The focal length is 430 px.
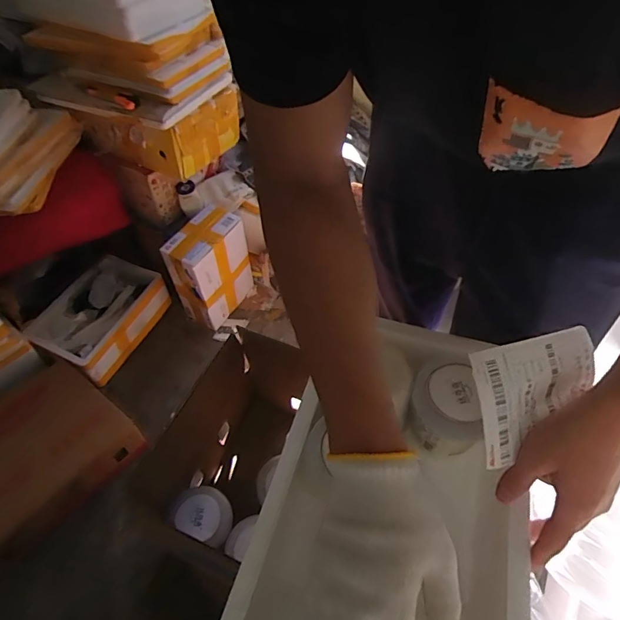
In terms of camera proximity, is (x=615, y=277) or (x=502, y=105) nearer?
(x=502, y=105)

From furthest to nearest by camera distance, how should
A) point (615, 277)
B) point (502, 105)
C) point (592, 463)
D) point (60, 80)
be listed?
point (60, 80)
point (615, 277)
point (592, 463)
point (502, 105)

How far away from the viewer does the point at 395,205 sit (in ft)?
1.66

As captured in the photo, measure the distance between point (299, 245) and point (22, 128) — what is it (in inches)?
37.96

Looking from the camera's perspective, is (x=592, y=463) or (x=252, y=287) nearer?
(x=592, y=463)

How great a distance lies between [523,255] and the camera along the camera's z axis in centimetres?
45.5

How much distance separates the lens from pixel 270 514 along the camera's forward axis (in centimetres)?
37.6

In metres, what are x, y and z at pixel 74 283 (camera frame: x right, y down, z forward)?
(-0.688, -0.076, 1.266)

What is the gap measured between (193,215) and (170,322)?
0.34 metres

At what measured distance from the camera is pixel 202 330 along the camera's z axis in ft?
4.31

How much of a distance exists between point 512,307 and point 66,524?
98.6cm

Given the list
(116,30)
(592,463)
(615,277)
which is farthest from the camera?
(116,30)

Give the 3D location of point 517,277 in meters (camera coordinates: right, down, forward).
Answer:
(0.226, -0.035, 0.471)

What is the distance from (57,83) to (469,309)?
1045mm

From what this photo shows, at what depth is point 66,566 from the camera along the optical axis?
0.93 m

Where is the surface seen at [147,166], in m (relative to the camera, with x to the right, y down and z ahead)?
(-0.392, -0.346, 1.049)

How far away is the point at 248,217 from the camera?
4.064ft

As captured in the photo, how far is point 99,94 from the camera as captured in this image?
96.7 cm

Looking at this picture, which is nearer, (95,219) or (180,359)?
(95,219)

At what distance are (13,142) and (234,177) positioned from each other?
52.5cm

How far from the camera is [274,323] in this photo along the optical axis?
51.26 inches

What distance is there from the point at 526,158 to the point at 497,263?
0.24 meters

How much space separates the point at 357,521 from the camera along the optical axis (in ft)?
1.00
